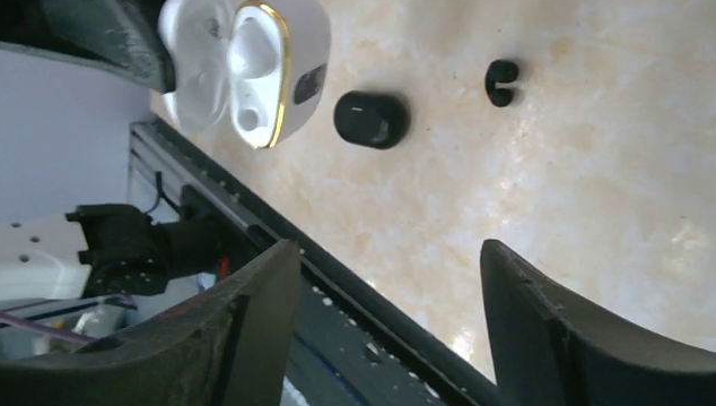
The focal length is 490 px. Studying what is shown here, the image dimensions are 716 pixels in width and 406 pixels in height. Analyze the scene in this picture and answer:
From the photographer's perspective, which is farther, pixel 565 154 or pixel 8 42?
pixel 565 154

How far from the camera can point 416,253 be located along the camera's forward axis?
0.353 metres

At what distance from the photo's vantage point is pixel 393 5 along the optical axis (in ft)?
1.109

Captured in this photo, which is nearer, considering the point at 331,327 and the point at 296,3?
the point at 296,3

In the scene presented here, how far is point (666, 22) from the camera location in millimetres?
210

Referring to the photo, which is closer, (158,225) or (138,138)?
(158,225)

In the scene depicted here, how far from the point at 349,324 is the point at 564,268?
0.208 m

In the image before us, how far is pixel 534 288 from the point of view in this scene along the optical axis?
100mm

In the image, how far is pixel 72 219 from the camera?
0.472 metres

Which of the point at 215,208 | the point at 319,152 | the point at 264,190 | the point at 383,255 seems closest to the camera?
the point at 383,255

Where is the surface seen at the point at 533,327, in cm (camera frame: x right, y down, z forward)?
(3.3, 2.3, 9.0)

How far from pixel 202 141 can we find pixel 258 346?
0.533 meters

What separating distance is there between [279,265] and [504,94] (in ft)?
0.645

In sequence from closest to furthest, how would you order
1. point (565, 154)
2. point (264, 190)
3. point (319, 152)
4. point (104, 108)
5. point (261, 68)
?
point (261, 68)
point (565, 154)
point (319, 152)
point (264, 190)
point (104, 108)

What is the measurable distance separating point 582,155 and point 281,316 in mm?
193

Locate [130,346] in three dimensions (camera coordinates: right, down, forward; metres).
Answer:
(-0.033, 0.021, 0.075)

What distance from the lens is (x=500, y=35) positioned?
0.908 feet

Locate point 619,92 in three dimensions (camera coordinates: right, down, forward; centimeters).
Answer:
(13.1, -5.5, 23.0)

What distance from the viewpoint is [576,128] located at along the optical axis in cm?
24.9

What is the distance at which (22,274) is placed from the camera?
42.8 centimetres

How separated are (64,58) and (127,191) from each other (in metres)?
0.709

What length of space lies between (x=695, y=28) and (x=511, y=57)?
0.314ft

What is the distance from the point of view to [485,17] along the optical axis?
283 mm
